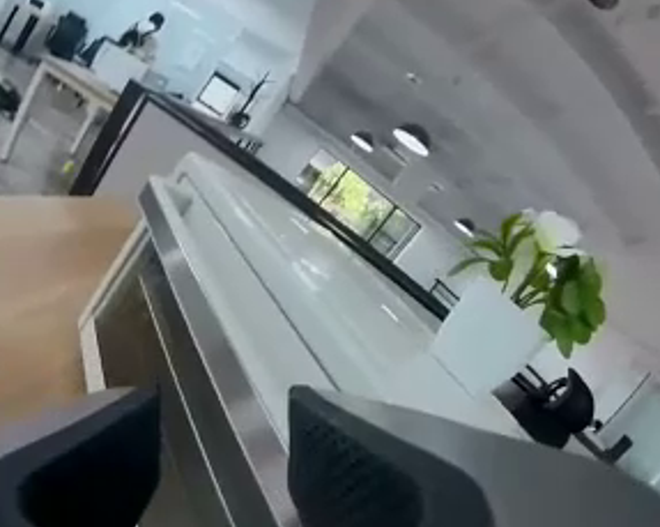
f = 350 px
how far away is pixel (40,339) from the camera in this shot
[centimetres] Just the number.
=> 29.6
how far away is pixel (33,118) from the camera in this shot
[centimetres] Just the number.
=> 227.4
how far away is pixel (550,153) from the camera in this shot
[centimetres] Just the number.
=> 483.9
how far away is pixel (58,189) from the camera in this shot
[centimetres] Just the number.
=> 186.9
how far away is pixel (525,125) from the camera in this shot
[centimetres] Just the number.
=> 466.8
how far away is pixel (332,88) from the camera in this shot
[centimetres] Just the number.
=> 534.2
